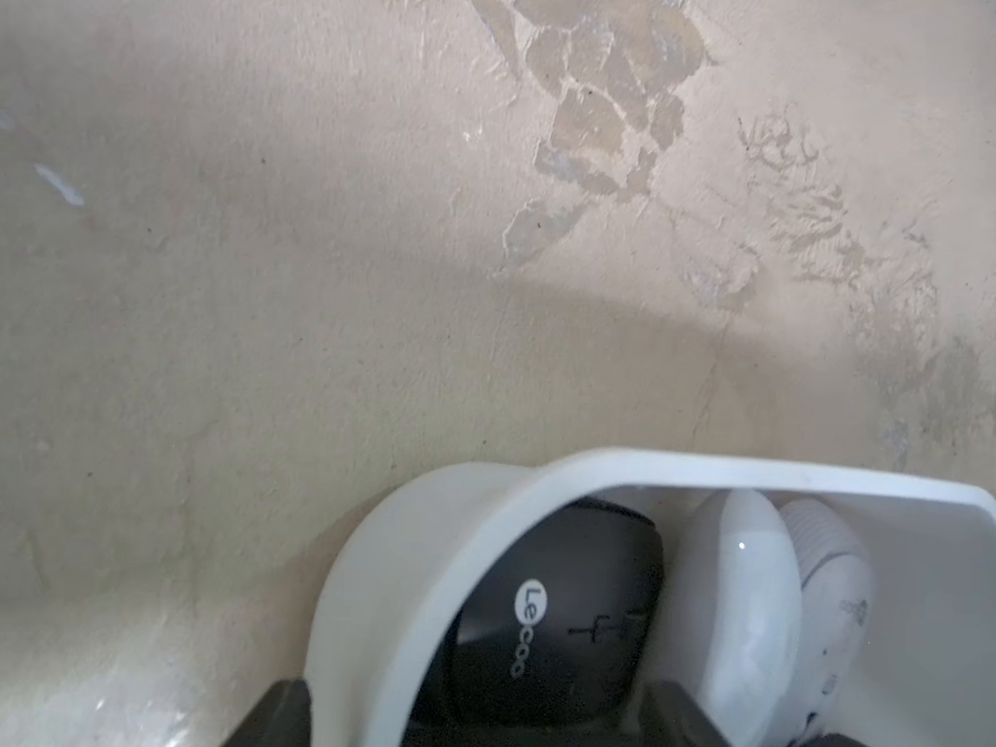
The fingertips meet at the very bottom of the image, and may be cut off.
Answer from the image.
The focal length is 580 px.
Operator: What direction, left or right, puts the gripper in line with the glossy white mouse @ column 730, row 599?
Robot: right
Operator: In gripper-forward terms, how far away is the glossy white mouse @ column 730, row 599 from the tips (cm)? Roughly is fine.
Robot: 5
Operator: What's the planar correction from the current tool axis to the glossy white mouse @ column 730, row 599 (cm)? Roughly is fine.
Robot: right by 7, down by 3
